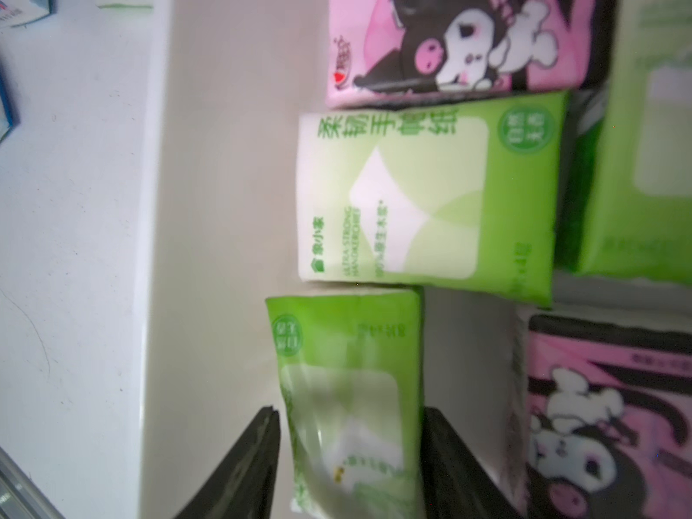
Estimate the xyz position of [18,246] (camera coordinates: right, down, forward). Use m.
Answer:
(-0.231, -0.008, 0.200)

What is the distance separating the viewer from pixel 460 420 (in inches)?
4.29

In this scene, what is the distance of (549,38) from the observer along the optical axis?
69mm

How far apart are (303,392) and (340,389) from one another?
0.038ft

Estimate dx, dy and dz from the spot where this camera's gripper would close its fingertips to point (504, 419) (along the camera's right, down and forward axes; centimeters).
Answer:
(5.7, 0.2, 0.9)

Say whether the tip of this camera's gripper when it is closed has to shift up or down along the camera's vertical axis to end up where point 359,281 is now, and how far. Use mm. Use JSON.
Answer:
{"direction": "up", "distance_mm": 44}

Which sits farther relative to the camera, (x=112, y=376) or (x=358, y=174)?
(x=112, y=376)

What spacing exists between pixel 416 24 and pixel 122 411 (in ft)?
0.763

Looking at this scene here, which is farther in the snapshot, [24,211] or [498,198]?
[24,211]

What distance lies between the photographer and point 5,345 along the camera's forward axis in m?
0.213

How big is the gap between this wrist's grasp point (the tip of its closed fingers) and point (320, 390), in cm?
2.1

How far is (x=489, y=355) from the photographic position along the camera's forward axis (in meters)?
0.105

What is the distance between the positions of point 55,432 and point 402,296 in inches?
10.58

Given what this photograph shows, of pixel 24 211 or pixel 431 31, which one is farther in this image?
pixel 24 211

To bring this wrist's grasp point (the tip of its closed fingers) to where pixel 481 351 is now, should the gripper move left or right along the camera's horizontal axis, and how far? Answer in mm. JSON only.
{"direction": "right", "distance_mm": 50}

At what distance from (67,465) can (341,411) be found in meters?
0.240

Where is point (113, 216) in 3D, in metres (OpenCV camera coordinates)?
(-0.135, -0.023, 0.167)

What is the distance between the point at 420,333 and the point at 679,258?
0.057 meters

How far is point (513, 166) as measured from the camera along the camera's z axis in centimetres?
7.2

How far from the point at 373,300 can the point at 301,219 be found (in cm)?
3.2

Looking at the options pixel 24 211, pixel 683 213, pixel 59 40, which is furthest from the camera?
pixel 24 211

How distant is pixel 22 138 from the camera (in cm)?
19.1

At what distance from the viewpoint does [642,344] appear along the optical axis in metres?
0.067

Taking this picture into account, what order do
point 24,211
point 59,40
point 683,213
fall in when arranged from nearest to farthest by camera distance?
point 683,213 < point 59,40 < point 24,211

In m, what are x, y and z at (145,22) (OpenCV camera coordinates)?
(-0.105, -0.115, 0.149)

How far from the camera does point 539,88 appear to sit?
0.234 ft

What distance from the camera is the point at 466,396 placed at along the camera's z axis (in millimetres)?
108
